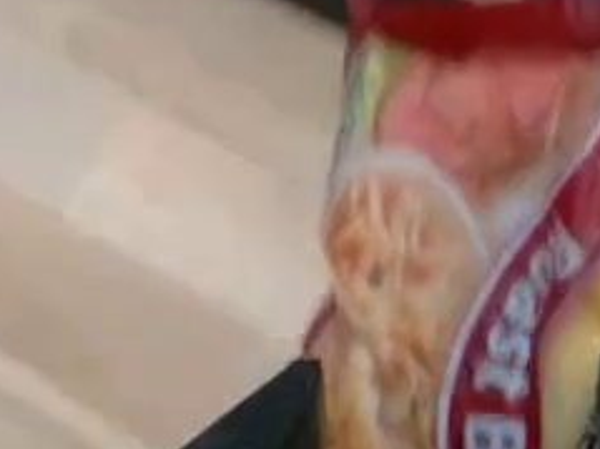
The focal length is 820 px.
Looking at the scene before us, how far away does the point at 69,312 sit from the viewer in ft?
0.893

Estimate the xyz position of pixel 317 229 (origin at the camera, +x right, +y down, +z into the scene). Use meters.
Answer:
(0.006, 0.002, 0.258)

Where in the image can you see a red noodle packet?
(588, 314)

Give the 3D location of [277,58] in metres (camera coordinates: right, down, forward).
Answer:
(-0.007, -0.055, 0.275)

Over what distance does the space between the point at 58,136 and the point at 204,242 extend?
0.216 ft

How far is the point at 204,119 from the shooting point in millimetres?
276

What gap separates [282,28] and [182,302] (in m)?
0.097

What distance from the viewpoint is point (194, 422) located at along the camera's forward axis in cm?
25.3

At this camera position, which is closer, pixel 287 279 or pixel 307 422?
pixel 307 422

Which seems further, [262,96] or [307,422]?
[262,96]

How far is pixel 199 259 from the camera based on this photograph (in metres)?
0.265

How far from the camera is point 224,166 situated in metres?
0.271

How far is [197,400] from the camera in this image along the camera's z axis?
0.835ft

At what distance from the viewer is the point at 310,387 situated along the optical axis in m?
0.093

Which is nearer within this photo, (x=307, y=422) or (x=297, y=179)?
(x=307, y=422)

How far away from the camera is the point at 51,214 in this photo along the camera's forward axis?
0.282 m

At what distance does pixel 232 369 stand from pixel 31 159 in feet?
0.338

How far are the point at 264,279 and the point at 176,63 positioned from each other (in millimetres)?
82
